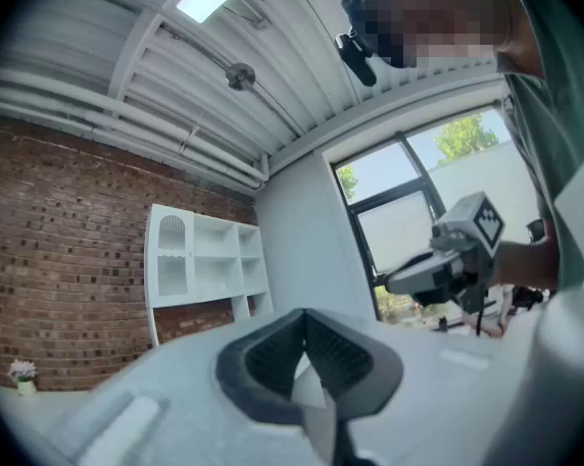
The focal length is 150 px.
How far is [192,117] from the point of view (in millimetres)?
1150

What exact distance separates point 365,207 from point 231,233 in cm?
140.9

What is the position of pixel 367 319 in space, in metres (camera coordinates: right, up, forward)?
(0.649, -0.759, 1.158)

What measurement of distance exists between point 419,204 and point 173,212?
2.211 metres

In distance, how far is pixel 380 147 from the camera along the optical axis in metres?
1.580

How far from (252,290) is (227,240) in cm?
52.6

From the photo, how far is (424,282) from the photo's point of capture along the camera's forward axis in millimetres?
144

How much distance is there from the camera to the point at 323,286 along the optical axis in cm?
143.0

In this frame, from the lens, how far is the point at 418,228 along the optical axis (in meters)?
1.338

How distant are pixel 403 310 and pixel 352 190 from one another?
146.2 centimetres

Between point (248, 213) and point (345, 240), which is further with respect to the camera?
point (248, 213)

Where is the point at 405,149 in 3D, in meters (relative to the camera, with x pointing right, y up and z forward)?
(1.303, 0.974, 1.406)

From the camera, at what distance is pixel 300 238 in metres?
1.652

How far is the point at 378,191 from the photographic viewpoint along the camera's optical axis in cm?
157.7

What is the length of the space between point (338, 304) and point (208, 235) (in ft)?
4.515

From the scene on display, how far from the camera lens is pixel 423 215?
1.315 m

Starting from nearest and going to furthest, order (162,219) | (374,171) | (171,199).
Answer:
(162,219) → (171,199) → (374,171)

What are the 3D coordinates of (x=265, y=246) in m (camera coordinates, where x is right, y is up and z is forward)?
(-0.321, -0.164, 1.891)

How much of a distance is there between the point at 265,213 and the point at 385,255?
1.511 meters

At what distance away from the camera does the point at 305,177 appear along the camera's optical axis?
5.735 feet

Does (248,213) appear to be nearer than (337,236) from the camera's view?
No

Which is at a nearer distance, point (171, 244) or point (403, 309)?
point (171, 244)

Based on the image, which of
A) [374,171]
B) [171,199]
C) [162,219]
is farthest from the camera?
[374,171]
